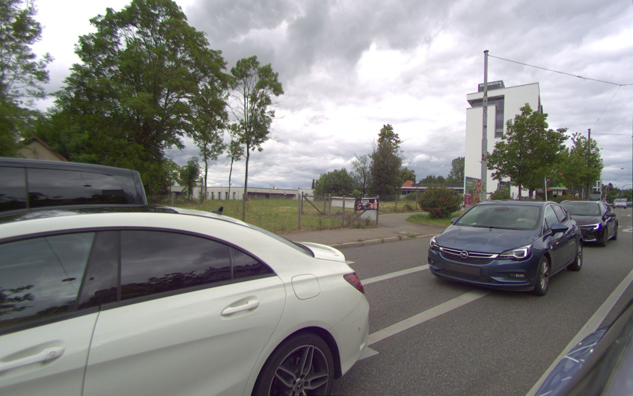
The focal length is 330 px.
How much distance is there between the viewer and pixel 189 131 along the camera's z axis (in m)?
27.9

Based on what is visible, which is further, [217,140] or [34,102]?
[217,140]

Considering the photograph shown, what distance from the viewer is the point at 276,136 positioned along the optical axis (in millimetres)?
34307

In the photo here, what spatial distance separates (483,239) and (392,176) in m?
55.2

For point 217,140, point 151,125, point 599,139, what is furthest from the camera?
point 599,139

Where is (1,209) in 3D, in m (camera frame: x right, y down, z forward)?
(-1.65, 0.08, 1.73)

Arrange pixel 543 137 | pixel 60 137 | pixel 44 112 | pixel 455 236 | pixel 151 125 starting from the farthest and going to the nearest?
1. pixel 543 137
2. pixel 151 125
3. pixel 60 137
4. pixel 44 112
5. pixel 455 236

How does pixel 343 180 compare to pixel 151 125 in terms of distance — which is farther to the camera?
pixel 343 180

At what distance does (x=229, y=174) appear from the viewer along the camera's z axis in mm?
40453

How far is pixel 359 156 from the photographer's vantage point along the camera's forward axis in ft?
197

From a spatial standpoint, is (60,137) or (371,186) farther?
(371,186)

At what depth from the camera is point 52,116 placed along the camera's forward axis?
20.9 metres

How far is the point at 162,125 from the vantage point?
80.6ft

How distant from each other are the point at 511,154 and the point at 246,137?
24349 mm

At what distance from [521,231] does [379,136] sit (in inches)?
2472

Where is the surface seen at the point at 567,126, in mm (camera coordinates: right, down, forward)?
(19981, -5081, 25584)

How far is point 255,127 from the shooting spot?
1304 inches

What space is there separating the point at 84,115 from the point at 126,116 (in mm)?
2498

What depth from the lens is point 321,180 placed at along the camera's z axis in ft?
179

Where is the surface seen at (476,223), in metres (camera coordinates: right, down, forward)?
(2.98, 0.51, 5.95)

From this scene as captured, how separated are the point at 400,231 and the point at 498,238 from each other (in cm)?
786

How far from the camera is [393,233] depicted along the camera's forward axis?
12249 millimetres

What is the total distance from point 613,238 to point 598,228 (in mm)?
2649
